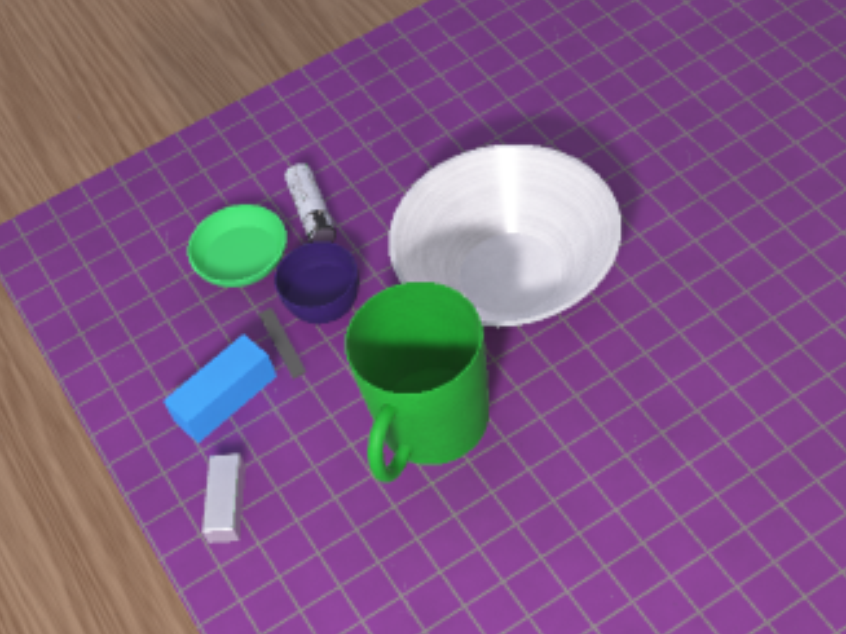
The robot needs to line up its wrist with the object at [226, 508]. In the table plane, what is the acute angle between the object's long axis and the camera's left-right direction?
90 deg
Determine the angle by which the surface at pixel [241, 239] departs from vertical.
88 deg
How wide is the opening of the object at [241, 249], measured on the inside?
2.8 inches
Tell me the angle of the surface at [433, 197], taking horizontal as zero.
50 deg
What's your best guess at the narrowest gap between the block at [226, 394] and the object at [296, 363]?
0.4 inches
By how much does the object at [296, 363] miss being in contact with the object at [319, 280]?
0.4 inches
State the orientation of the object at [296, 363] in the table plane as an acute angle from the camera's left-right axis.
64 deg
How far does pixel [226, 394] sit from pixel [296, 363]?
2.3 inches
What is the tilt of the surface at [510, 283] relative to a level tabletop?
0 deg
